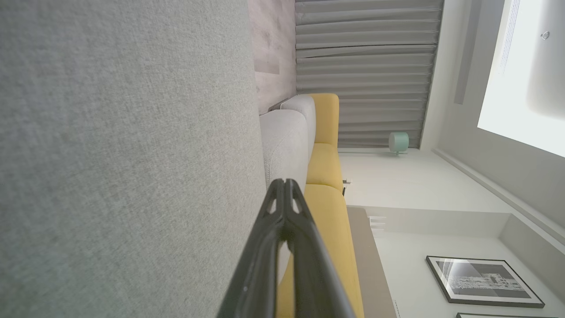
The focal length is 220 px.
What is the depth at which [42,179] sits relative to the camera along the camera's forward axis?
84 mm
